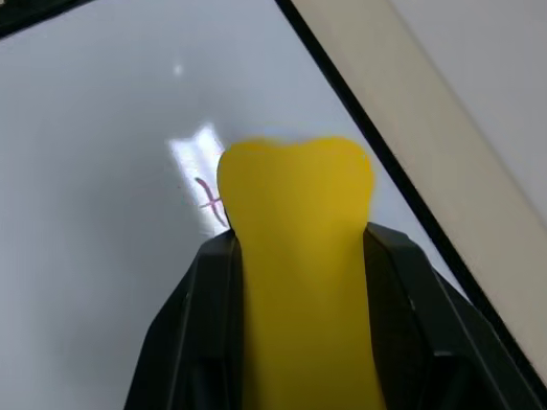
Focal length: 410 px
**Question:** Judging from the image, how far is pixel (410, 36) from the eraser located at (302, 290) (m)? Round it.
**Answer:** 0.11m

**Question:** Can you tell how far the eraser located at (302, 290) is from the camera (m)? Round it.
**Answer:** 0.09m

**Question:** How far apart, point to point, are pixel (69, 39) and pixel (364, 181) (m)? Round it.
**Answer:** 0.10m

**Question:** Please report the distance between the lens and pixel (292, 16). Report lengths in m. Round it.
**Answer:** 0.13m

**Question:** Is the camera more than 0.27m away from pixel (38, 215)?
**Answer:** no

